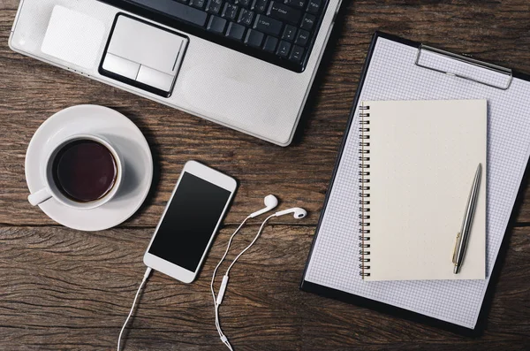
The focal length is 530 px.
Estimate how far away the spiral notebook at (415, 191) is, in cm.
70.8
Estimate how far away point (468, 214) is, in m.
0.706
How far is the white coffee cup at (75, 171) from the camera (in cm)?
67.1
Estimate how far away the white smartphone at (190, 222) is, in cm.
74.4
